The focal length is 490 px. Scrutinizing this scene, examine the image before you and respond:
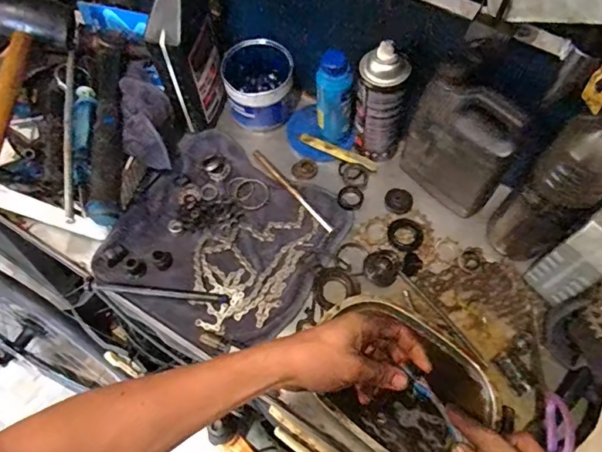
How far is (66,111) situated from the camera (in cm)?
63.3

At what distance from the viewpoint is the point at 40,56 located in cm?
69.5

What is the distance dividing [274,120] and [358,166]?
156mm

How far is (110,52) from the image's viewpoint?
711 mm

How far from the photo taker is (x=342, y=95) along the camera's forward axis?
2.109 ft

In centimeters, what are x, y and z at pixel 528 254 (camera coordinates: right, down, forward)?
(28.0, 3.5, 59.6)

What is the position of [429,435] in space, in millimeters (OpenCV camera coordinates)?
(139, 227, 526)

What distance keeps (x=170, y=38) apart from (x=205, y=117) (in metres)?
0.140

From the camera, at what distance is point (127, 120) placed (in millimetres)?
629

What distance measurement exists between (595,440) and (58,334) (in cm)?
107.8

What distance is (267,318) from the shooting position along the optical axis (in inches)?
23.52

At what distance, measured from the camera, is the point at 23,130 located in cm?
73.5

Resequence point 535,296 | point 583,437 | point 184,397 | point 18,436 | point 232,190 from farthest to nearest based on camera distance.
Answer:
1. point 232,190
2. point 535,296
3. point 583,437
4. point 184,397
5. point 18,436

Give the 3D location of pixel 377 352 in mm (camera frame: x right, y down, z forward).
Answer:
(82, 135, 517)

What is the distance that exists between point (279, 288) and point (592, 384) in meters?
0.369

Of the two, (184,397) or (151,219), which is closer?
(184,397)

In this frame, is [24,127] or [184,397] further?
[24,127]

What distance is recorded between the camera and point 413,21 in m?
0.540

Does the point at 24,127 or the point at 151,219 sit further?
the point at 24,127

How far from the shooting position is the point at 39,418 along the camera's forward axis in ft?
1.210

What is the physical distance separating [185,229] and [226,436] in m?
0.700

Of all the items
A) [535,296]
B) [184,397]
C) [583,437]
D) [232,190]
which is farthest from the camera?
[232,190]

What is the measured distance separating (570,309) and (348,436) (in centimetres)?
30.5
